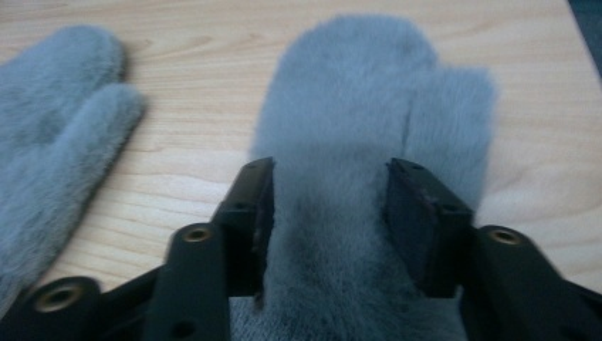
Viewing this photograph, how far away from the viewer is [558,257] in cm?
12.0

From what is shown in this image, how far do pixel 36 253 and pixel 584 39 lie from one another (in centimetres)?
30.3

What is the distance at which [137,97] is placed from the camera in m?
0.19

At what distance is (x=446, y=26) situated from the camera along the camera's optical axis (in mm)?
191

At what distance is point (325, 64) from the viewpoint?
0.15 metres

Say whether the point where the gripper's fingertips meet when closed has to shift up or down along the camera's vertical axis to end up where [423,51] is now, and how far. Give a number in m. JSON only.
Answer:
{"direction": "up", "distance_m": 0.061}

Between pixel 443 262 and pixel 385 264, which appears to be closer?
pixel 443 262

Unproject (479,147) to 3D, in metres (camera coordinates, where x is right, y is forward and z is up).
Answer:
(0.066, 0.113, 0.009)

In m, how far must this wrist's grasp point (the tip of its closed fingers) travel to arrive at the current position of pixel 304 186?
0.01

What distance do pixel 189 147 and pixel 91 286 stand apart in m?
0.13

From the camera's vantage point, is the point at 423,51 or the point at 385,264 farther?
the point at 423,51

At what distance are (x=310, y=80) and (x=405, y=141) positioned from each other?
2.24 inches

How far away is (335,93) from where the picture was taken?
0.13 metres

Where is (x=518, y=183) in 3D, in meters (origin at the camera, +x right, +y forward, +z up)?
(0.097, 0.136, -0.006)

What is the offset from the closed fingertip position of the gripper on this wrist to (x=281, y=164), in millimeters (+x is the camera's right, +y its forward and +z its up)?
(-16, 15, 9)

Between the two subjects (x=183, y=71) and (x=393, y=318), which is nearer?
(x=393, y=318)

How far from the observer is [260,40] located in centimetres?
21.5

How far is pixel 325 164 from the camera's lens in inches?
4.66

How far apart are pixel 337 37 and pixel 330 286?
0.388 feet

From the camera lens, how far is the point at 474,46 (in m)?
0.18

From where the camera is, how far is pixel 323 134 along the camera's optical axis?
12.5 cm

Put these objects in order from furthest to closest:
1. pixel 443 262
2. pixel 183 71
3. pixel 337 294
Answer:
pixel 183 71
pixel 337 294
pixel 443 262

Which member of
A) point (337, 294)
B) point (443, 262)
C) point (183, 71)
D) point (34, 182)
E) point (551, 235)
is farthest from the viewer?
point (183, 71)

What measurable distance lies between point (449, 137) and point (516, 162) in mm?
55

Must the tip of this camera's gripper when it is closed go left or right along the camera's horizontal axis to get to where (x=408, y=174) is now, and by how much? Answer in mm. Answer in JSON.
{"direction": "right", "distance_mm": 21}

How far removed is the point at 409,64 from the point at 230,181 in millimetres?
102

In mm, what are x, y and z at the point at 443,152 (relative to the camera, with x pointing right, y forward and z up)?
(52, 111, 6)
